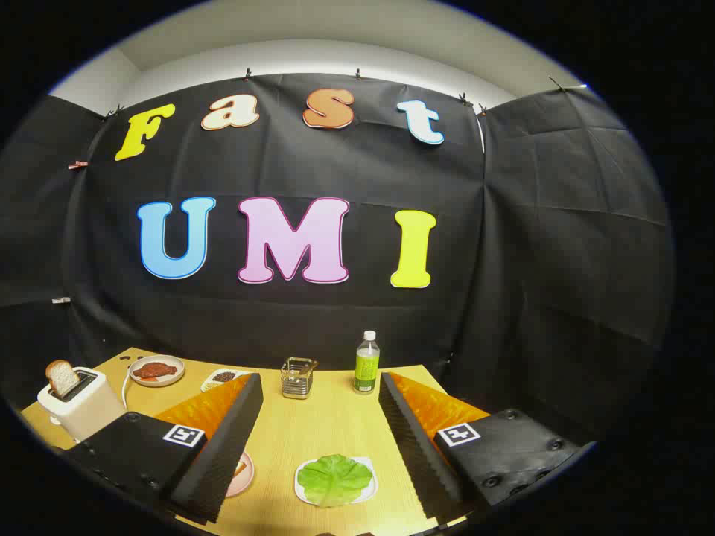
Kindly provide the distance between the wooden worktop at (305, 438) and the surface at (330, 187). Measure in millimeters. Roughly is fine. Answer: approximately 856 millimeters
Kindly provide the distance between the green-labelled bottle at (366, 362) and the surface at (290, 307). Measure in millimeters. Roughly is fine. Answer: approximately 356 millimeters
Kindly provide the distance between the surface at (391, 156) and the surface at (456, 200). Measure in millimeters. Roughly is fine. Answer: approximately 338 millimeters
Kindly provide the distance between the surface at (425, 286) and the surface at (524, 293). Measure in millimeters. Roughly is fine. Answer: approximately 411 millimeters
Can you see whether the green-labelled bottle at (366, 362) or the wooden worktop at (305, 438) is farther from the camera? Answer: the green-labelled bottle
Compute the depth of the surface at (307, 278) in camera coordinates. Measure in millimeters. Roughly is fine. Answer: approximately 813 millimeters
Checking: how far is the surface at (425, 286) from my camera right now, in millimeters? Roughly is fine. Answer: approximately 926 millimeters
